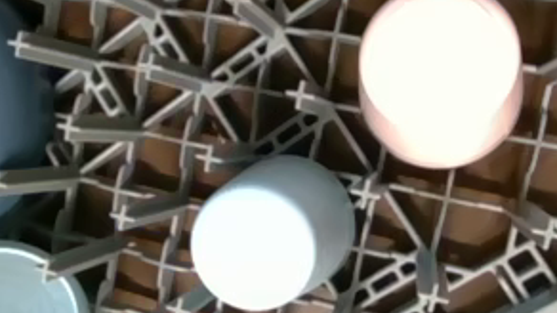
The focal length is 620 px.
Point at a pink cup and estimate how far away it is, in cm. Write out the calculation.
Position in the image: (441, 81)
Endpoints: (359, 74), (521, 74)
Size in the image = 521 - 359 = 162 px
True size ≈ 5.8 cm
Depth = focal length · true size / size in the image = 620 · 5.8 / 162 = 22.2 cm
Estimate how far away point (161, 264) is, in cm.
38.5
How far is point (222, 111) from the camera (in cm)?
37.2
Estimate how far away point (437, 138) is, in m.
0.24
